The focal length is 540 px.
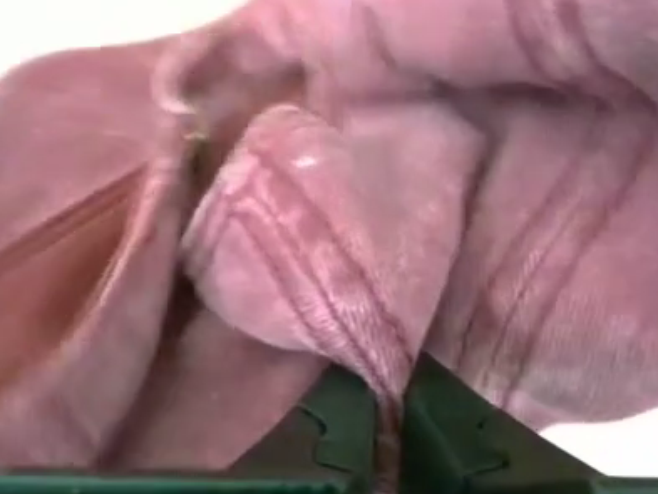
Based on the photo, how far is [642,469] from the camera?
0.204 meters

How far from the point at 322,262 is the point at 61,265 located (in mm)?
82

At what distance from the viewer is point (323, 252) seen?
10.0 cm

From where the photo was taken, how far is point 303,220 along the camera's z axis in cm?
10.3

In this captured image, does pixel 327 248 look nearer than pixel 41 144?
Yes

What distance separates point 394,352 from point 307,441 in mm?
30

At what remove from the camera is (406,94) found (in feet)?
0.420

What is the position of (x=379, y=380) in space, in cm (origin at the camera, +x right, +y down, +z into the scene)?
(0.8, 2.2, 8.8)

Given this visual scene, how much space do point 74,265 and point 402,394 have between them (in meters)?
0.101

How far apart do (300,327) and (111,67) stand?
11.3 centimetres

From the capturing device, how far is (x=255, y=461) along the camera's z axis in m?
0.060

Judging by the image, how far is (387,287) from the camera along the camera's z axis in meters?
0.098

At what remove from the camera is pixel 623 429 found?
0.672 ft

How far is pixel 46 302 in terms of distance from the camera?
140mm

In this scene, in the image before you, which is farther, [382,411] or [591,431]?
[591,431]

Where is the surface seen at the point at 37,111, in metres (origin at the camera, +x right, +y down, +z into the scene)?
(-0.085, -0.040, 0.158)

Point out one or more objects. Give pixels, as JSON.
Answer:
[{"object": "maroon hat", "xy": [449, 218]}]

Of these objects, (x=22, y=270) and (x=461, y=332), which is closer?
(x=461, y=332)
